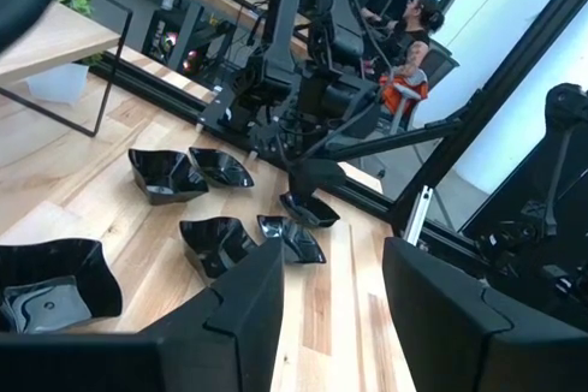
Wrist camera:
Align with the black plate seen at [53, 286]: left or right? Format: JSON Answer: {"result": "left"}
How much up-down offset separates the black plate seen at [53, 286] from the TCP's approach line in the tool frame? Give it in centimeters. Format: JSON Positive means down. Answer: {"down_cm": 13.7}
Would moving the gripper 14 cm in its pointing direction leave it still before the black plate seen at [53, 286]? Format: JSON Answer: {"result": true}
